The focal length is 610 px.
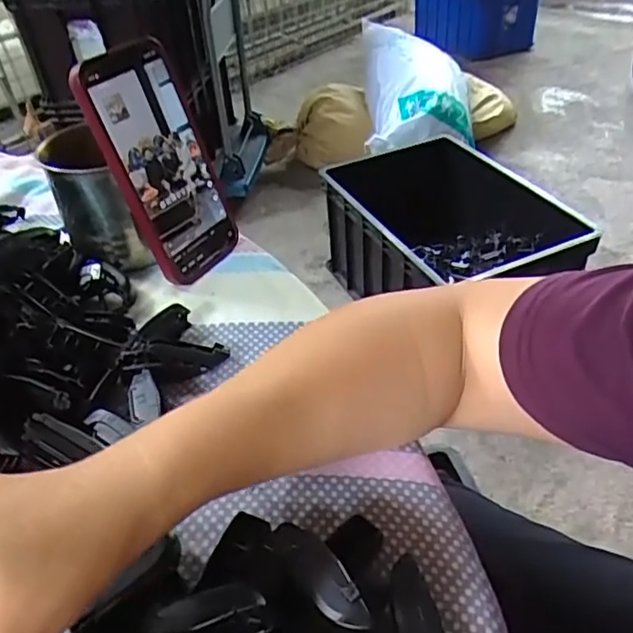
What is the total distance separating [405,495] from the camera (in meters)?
0.308

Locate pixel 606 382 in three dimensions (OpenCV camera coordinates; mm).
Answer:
(121, 28, 253)

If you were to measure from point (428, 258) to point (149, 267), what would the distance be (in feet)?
3.868

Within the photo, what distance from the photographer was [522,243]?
1.449 meters

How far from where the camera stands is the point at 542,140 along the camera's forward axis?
8.342 ft

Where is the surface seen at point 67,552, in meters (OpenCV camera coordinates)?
(-0.079, 0.075, 0.193)

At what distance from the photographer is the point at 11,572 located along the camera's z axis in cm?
18.4

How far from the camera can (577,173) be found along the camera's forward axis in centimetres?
235.7

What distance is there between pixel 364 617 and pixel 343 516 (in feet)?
0.259

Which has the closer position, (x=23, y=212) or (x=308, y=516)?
(x=308, y=516)

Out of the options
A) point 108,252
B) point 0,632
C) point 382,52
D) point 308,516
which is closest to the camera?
point 0,632

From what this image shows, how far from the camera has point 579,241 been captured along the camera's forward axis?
131.1cm

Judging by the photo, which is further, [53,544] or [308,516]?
[308,516]

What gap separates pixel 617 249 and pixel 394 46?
1.100m

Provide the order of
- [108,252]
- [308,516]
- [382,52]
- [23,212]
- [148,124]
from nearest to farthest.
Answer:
[308,516], [148,124], [108,252], [23,212], [382,52]

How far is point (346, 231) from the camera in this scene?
1.644 metres

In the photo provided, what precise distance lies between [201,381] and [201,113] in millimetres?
1915

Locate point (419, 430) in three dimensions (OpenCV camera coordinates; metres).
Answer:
(0.052, 0.058, 0.309)

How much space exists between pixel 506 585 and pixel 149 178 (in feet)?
1.468

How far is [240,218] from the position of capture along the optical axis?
2084 mm

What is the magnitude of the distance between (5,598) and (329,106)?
7.452ft

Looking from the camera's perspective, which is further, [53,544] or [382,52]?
[382,52]

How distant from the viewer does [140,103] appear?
41.8 cm
